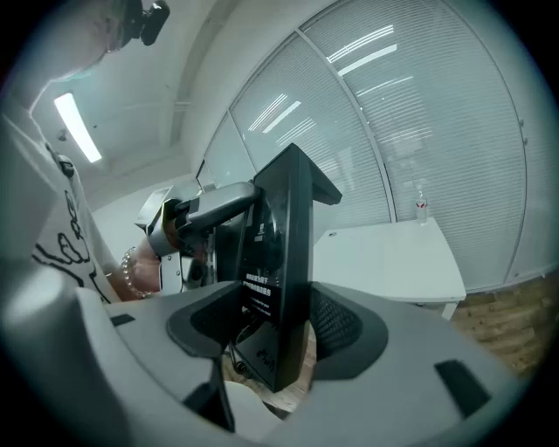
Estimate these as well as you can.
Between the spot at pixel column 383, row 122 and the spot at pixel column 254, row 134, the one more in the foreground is the spot at pixel column 383, row 122.
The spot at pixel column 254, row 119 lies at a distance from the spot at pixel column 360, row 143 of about 105 cm.
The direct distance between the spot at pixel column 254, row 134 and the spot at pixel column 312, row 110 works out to 67 cm.
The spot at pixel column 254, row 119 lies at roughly 115 cm from the camera.
